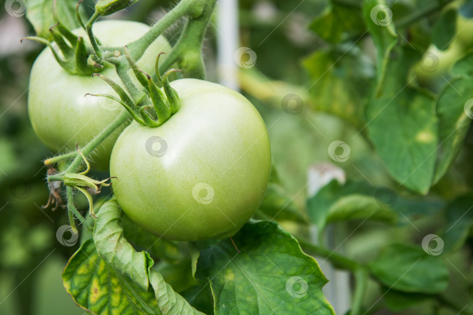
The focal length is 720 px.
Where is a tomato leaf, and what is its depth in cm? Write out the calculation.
Position in the image: (403, 126)
Opposite edges: (394, 52), (414, 190)
Apparent size = sqrt((414 - 394)^2 + (190 - 52)^2) = 139 px
Actual size: about 8.0 cm
Depth = focal length * actual size / apparent size = 720 * 8.0 / 139 = 41.4 cm
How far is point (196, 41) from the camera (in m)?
0.348
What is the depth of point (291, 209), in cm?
43.9
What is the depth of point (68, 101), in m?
0.333
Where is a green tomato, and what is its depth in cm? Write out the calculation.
Position in the image: (194, 165)
Opposite edges: (133, 220), (257, 111)
Apparent size = sqrt((257 - 133)^2 + (220 - 111)^2) = 165 px
Actual size: about 6.9 cm
Depth = focal length * actual size / apparent size = 720 * 6.9 / 165 = 30.1 cm
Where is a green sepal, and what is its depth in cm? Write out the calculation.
Position in the image: (122, 104)
Opposite edges: (87, 93), (145, 124)
Apparent size = sqrt((145 - 87)^2 + (124 - 93)^2) = 66 px
Actual size: about 2.7 cm
Depth = focal length * actual size / apparent size = 720 * 2.7 / 66 = 29.5 cm
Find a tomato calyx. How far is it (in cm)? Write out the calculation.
Position in the image: (148, 98)
Opposite edges: (95, 73), (174, 112)
Apparent size = sqrt((174 - 95)^2 + (112 - 73)^2) = 88 px
Actual size: about 3.7 cm
Depth = focal length * actual size / apparent size = 720 * 3.7 / 88 = 30.3 cm
